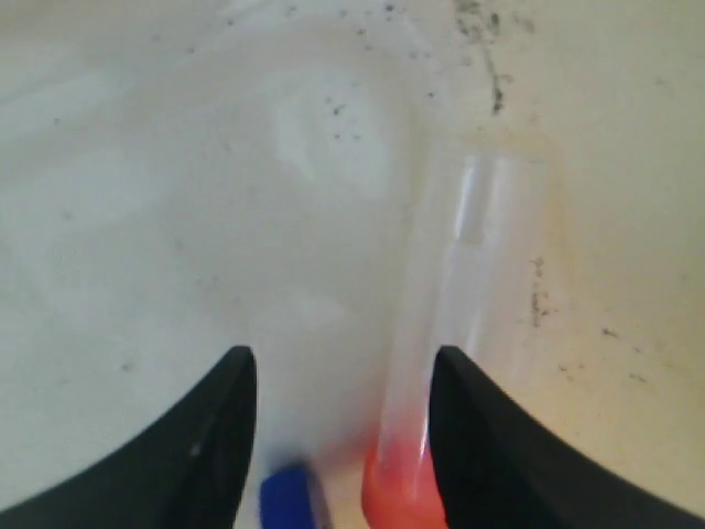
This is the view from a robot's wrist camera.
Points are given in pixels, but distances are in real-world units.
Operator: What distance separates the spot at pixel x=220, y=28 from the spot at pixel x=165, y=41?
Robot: 1.2 cm
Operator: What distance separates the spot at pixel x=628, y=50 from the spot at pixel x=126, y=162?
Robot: 12.8 cm
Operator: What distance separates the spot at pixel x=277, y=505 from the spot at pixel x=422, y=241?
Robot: 8.1 cm
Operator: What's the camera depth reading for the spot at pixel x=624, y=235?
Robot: 15.4 cm
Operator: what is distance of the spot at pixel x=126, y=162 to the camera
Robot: 12.5 cm
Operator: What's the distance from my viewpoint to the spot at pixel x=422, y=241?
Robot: 14.3 cm
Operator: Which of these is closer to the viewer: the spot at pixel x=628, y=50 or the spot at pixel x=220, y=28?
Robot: The spot at pixel x=220, y=28
